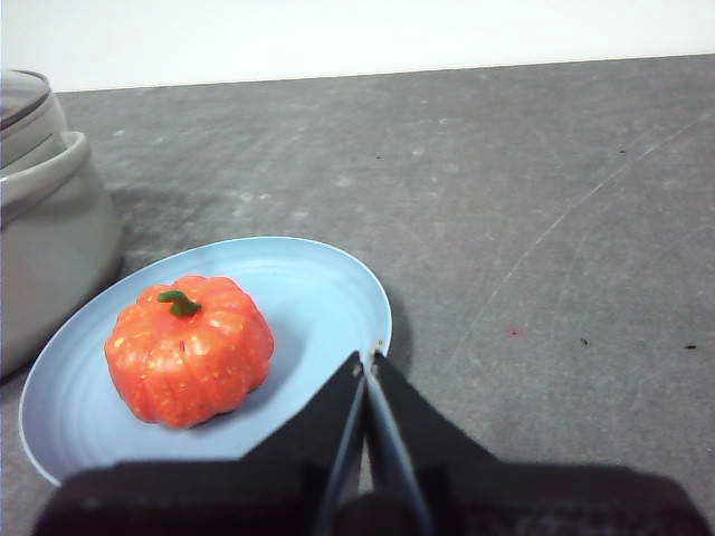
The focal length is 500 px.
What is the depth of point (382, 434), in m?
0.096
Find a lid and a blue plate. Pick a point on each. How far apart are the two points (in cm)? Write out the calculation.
Lid: pixel (28, 99), depth ≈ 29.4 cm
Blue plate: pixel (324, 304), depth ≈ 32.5 cm
Offset in the image plane ≈ 20.9 cm
Depth offset = 32.5 − 29.4 = 3.1 cm
Straight-line distance = √(offset in the image plane² + depth offset²) = √(20.9² + 3.1²) = 21.1 cm
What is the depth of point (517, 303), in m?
0.311
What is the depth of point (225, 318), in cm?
24.8
